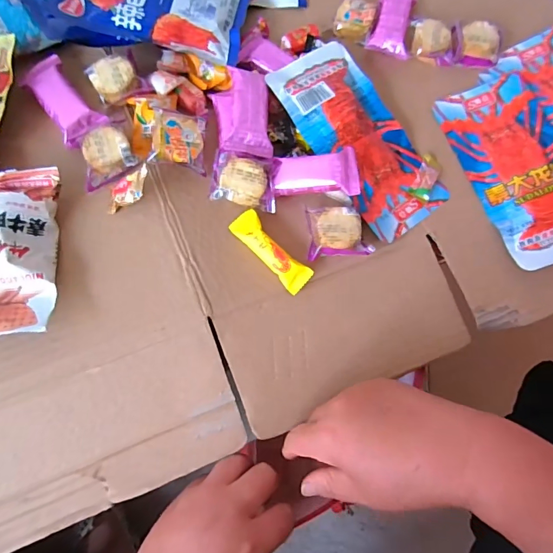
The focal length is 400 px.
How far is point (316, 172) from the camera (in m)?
0.358
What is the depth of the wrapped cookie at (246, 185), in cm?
36.6
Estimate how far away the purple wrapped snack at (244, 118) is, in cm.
37.4
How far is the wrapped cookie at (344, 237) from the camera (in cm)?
36.6
